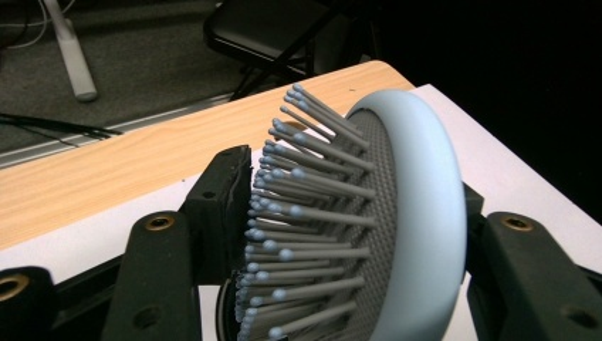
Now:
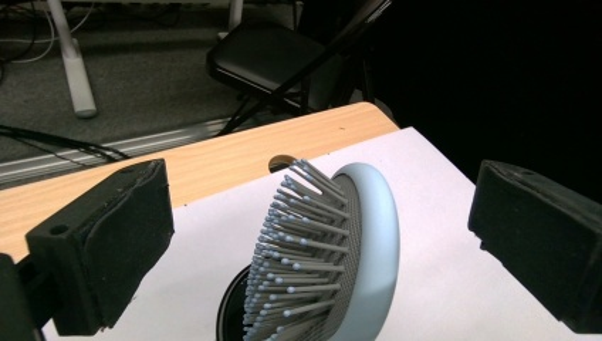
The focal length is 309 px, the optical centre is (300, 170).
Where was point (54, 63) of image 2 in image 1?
[50, 46]
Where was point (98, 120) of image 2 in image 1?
[100, 102]
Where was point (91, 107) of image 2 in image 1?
[91, 90]
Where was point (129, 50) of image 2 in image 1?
[125, 28]
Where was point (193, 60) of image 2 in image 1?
[192, 34]
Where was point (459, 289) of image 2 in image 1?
hidden
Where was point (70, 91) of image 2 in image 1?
[69, 75]
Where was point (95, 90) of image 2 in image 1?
[94, 72]
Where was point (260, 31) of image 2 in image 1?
out of view
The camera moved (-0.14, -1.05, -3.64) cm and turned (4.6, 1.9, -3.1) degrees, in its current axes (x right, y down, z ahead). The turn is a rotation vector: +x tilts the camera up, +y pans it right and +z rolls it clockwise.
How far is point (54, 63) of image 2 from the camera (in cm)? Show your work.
Match in image 1: (50, 46)
Lens distortion: small
Corrected for the turn = (50, 46) rotated by (-4.6, -1.9, 3.1) degrees = (47, 58)
Disparity in x = 47 - 54 = -7 px, too small to triangulate
Estimated depth ≈ 131.7 cm
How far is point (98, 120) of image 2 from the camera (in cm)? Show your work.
Match in image 1: (100, 102)
Lens distortion: small
Corrected for the turn = (100, 102) rotated by (-4.6, -1.9, 3.1) degrees = (92, 115)
Disparity in x = 92 - 98 = -6 px, too small to triangulate
Estimated depth ≈ 118.9 cm
